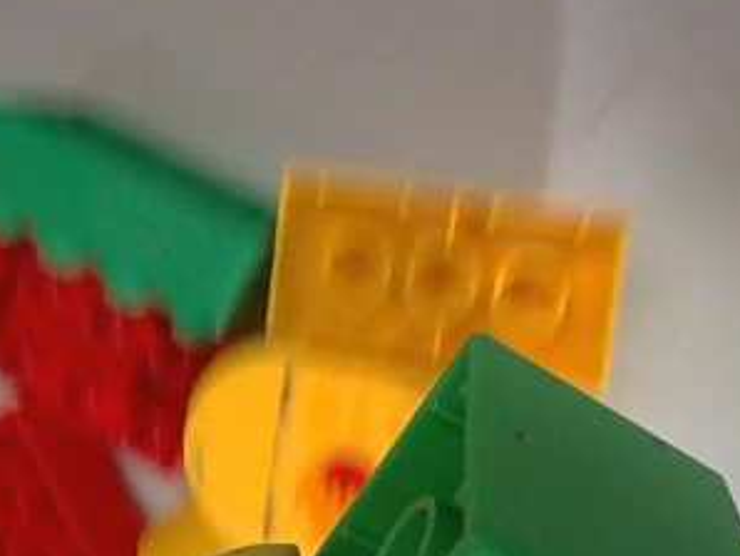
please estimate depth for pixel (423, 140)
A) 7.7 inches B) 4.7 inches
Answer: A
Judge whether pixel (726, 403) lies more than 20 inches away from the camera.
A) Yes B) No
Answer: B
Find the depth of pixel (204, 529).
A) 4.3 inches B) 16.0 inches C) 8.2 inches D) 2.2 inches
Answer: C
